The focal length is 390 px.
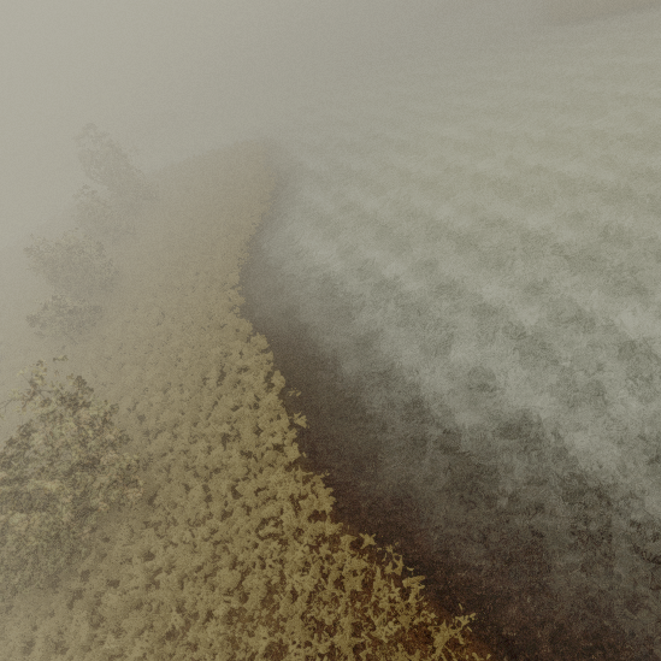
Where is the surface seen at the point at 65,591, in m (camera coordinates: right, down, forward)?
(-8.18, 8.06, 12.89)

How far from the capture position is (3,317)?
2977 centimetres

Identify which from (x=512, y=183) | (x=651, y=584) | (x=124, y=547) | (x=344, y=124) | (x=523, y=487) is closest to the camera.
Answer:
(x=651, y=584)

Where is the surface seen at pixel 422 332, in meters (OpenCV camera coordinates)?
(3.76, 0.06, 15.56)

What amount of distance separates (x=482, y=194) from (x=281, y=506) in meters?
18.9

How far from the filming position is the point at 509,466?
433 inches

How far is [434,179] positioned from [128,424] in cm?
2185

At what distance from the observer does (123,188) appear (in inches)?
1344

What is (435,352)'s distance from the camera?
14.7 meters

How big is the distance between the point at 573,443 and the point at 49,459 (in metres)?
15.2

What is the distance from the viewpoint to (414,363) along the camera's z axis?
1464cm

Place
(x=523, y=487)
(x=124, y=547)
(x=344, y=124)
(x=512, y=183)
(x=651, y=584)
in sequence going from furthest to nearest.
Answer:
(x=344, y=124) > (x=512, y=183) > (x=124, y=547) > (x=523, y=487) > (x=651, y=584)

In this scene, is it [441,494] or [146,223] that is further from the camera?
[146,223]

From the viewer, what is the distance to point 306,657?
977cm

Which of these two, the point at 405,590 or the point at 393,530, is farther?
the point at 393,530

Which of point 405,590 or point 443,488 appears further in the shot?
point 443,488

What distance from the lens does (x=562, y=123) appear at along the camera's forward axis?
23.9 m

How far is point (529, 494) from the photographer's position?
10.3 metres
